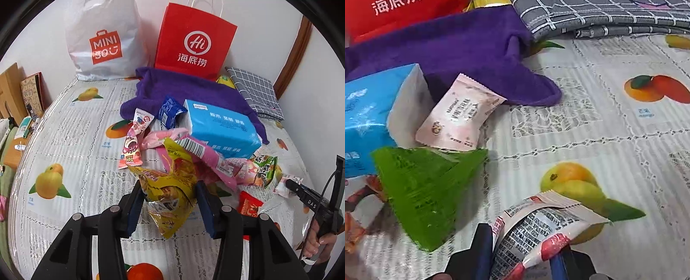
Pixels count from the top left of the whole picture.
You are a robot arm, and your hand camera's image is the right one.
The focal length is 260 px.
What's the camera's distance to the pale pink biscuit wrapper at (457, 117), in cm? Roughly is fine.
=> I'd estimate 21 centimeters.
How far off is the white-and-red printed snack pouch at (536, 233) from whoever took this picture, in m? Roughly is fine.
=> Somewhere near 0.09 meters.
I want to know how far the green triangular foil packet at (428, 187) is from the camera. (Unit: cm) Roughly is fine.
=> Roughly 15 centimeters from the viewpoint.
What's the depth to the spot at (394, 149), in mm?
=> I'd say 138 millimeters.
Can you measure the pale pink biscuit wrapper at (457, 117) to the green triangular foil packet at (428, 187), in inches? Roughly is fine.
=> My estimate is 3 inches.
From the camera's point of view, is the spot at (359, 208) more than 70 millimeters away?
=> yes
